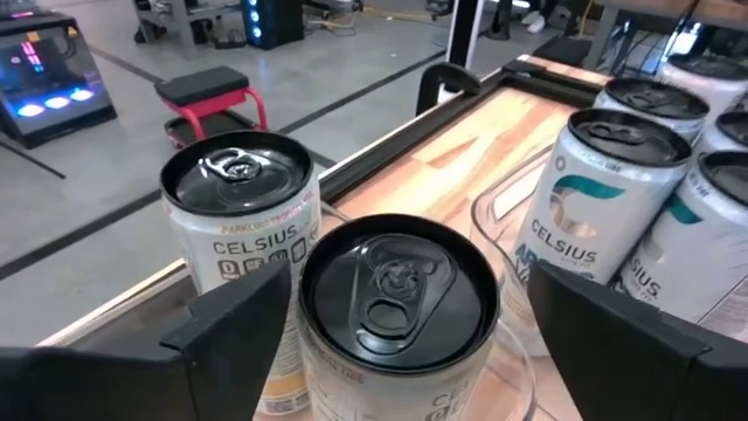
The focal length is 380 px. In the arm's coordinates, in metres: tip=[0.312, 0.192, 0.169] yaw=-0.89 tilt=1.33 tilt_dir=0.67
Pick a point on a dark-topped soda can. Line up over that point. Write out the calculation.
Dark-topped soda can: pixel (395, 291)
Going straight down, the gripper lands at: (412, 280)
Error right in the picture: about -0.005 m
Error up in the picture: about -0.005 m
Picture right, in the arm's axes = (cos(yaw), sin(yaw)) = (cos(-0.89), sin(-0.89)) = (0.629, -0.777)
Picture up, in the arm's axes = (-sin(yaw), cos(yaw)) = (0.777, 0.629)
Move = error right * picture right + error up * picture up = -0.005 * (0.629, -0.777) + (-0.005) * (0.777, 0.629) = (-0.007, 0.001) m
New position = tip + move = (0.312, 0.192) + (-0.007, 0.001) = (0.305, 0.193) m
Length of the move = sqrt((-0.007)^2 + 0.001^2) = 0.007 m
Lined up before the move (within 0.02 m)? 0.007 < 0.02, so yes
